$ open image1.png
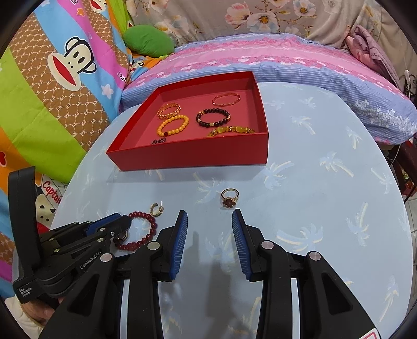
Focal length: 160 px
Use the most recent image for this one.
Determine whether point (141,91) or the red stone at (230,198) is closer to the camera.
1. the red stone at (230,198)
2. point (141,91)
1
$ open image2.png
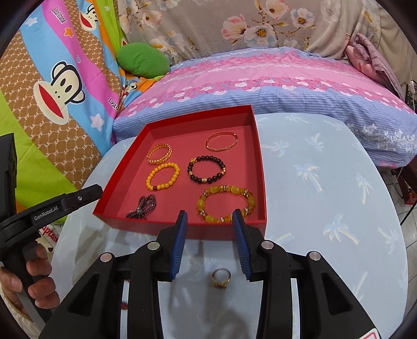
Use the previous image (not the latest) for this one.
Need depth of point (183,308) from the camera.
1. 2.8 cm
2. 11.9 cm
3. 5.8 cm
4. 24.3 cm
2
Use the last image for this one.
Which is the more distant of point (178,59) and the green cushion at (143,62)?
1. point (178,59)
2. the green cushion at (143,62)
1
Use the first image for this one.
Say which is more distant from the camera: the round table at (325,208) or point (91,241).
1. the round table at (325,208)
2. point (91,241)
1
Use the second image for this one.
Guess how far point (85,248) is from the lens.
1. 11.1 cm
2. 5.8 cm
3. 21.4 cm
3
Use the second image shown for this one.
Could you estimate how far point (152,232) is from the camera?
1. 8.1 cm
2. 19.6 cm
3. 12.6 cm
2
